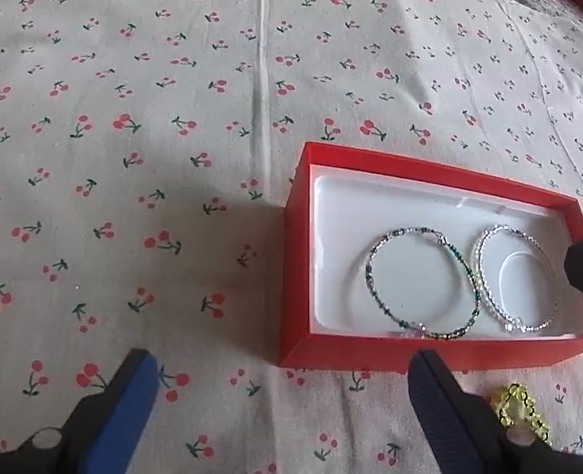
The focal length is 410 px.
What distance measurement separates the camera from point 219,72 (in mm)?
268

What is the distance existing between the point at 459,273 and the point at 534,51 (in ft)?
1.16

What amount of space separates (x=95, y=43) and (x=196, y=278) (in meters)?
0.21

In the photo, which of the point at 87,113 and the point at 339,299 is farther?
the point at 87,113

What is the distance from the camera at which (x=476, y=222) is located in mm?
209

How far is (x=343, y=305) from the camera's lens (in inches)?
6.70

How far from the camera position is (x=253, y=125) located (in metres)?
0.25

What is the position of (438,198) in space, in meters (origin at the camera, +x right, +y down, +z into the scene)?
(0.078, -0.021, 0.205)

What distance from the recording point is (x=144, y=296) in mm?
183

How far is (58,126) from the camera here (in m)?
0.22

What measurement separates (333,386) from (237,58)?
23.3cm

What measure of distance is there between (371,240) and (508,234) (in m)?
0.09

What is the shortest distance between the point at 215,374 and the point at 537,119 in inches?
14.51

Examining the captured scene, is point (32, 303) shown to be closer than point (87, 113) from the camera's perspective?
Yes

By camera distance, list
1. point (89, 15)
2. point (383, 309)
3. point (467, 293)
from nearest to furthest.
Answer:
point (383, 309), point (467, 293), point (89, 15)

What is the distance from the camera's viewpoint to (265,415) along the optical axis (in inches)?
6.70

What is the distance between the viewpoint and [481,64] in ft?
1.12

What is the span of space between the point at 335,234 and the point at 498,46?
1.058 feet

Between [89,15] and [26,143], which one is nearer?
[26,143]

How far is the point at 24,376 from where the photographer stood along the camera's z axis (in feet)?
0.49

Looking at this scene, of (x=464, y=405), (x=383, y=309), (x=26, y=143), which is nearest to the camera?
(x=464, y=405)

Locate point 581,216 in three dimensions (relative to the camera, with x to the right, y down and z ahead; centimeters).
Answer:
(17.8, -1.4, 20.5)

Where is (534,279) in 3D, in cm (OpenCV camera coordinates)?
(13.9, 2.3, 20.3)
